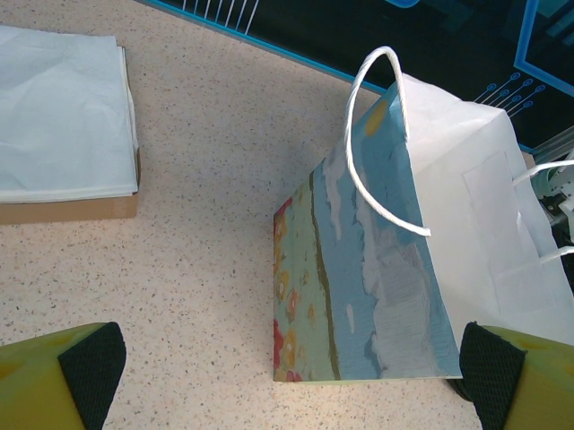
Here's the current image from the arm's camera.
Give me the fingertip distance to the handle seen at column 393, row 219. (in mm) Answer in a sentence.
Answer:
The handle seen at column 393, row 219 sits 110 mm from the gripper's fingertips.
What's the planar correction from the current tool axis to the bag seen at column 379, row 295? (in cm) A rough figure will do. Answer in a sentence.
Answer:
The sideways and vertical offset from the gripper's axis to the bag seen at column 379, row 295 is 6 cm right and 8 cm down.
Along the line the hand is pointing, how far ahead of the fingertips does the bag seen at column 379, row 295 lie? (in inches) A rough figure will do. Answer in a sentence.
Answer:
The fingertips would draw level with the bag seen at column 379, row 295 after a forward move of 5 in.
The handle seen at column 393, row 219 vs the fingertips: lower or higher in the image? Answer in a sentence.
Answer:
The handle seen at column 393, row 219 is higher in the image.
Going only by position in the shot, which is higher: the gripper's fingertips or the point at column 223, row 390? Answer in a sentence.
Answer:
The gripper's fingertips are higher in the shot.
